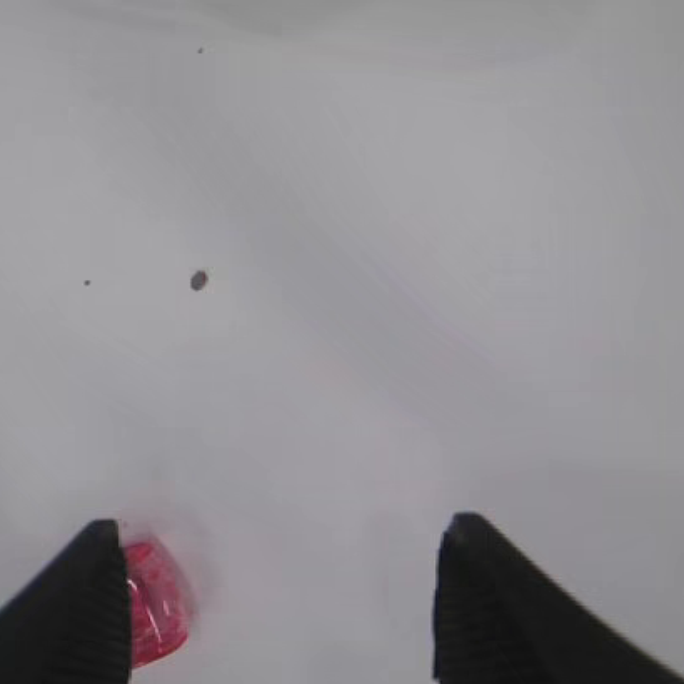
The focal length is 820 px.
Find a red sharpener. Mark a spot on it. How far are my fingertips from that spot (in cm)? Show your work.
Where the fingertips would meet: at (278, 540), depth ≈ 12.1 cm
Red sharpener: at (154, 598), depth ≈ 27.5 cm
Ahead = object depth - fingertip depth = 27.5 - 12.1 = 15.4 cm
Right of the fingertips ≈ -4.3 cm
Down from the fingertips ≈ 5.2 cm
Distance = sqrt(ahead^2 + right^2 + down^2) = sqrt(15.4^2 + (-4.3)^2 + 5.2^2) = 16.8 cm
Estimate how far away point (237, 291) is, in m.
0.278
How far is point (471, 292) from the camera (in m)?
0.279
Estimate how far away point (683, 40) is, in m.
0.271
